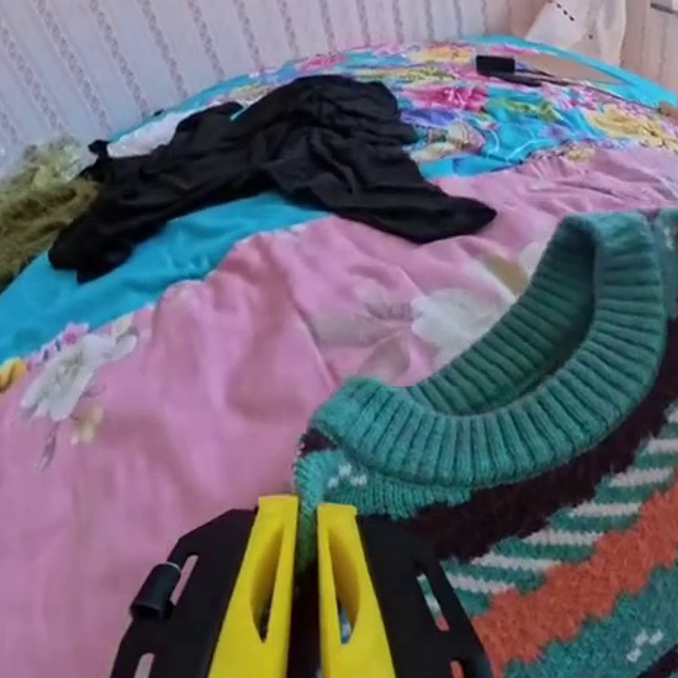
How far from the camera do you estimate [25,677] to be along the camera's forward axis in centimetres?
15.6

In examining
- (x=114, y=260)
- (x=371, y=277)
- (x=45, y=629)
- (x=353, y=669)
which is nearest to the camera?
(x=353, y=669)

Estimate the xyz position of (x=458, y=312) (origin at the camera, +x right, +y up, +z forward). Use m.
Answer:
(0.086, 0.022, 0.302)

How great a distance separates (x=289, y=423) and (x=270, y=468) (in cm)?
3.3

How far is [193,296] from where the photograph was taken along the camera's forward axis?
376 mm

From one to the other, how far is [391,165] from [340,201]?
9.9 cm

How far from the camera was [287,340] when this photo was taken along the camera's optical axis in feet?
0.99

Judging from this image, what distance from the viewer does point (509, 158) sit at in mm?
522

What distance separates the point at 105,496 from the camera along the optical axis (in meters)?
0.24

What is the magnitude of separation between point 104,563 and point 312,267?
28.1 cm

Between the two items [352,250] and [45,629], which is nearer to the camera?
[45,629]

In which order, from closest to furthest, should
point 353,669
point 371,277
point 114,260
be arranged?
1. point 353,669
2. point 371,277
3. point 114,260

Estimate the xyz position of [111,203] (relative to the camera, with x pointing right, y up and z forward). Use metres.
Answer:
(-0.295, 0.205, 0.515)

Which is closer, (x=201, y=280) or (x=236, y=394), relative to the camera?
(x=236, y=394)

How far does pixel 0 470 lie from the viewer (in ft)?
0.93

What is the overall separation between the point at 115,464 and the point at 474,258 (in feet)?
1.06

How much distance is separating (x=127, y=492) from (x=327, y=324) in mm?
182

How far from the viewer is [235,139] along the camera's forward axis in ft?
2.07

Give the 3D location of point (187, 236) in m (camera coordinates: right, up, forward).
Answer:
(-0.172, 0.128, 0.474)

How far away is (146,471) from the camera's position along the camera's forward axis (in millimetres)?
241

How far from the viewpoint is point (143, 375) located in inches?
12.08

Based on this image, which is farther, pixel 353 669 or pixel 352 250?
pixel 352 250

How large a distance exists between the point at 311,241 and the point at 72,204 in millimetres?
528
